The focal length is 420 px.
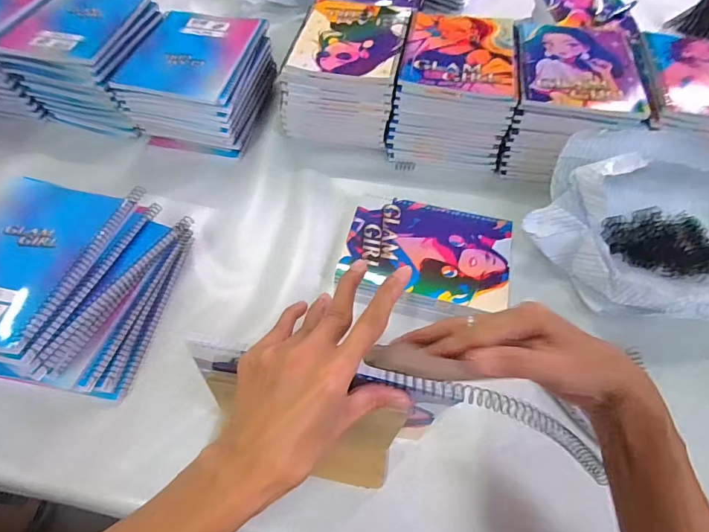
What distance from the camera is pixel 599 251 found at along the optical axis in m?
0.514

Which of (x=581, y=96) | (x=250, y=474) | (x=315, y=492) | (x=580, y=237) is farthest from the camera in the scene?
(x=581, y=96)

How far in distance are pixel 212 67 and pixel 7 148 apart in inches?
15.22

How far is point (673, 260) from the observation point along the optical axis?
0.569 metres

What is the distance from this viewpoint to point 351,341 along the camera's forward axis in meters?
0.253

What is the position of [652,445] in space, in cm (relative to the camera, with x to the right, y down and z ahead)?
(19.2, 11.8, 29.1)

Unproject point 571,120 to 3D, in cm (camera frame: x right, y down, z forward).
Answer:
(27.0, -18.1, 57.8)

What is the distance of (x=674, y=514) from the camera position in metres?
0.284

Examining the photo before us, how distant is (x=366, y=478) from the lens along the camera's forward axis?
0.384 metres

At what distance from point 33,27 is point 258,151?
385 millimetres

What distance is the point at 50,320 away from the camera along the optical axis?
1.177ft

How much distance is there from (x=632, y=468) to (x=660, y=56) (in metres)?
0.590

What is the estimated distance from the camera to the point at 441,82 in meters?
0.586

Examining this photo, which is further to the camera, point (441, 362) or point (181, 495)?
point (441, 362)

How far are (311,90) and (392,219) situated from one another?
222mm

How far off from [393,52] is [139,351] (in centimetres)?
52.0

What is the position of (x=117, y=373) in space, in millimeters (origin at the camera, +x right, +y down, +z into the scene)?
(-247, 112, 412)

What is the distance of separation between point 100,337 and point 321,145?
1.358 ft

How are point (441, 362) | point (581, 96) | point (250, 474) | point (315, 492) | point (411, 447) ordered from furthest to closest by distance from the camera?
point (581, 96), point (411, 447), point (315, 492), point (441, 362), point (250, 474)

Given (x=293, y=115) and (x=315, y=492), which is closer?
(x=315, y=492)

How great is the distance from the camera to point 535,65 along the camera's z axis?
2.041 ft

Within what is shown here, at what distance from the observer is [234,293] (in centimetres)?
49.5

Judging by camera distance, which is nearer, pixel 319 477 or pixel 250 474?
pixel 250 474
